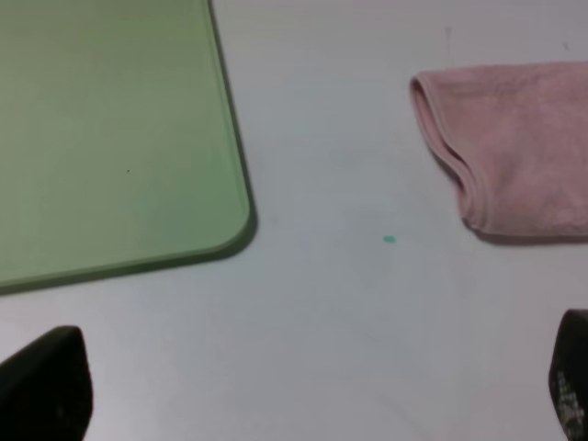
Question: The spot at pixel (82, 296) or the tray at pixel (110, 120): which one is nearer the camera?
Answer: the spot at pixel (82, 296)

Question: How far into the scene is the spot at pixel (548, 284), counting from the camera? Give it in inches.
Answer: 15.8 in

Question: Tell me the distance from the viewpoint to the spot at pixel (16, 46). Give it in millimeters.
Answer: 493 mm

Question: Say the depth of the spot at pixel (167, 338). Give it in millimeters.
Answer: 365 mm

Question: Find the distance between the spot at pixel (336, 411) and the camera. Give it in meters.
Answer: 0.347 m

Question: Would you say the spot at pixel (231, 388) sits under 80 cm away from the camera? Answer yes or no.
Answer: yes

